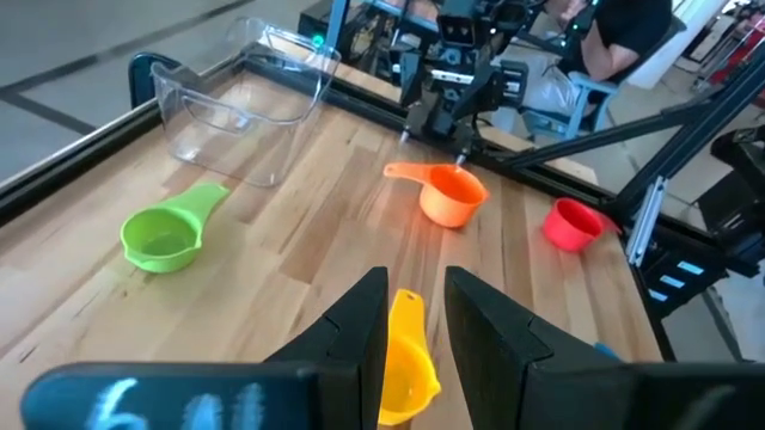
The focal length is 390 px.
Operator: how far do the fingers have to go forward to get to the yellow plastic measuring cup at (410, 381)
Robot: 172 mm
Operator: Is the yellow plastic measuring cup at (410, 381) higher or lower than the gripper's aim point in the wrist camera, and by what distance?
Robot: down by 194 mm
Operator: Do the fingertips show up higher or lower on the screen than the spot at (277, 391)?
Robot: higher
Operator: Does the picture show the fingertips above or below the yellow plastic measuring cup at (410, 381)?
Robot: above
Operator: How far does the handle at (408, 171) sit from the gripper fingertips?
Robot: 429 mm
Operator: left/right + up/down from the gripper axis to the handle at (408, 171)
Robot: right by 20 mm, down by 65 mm
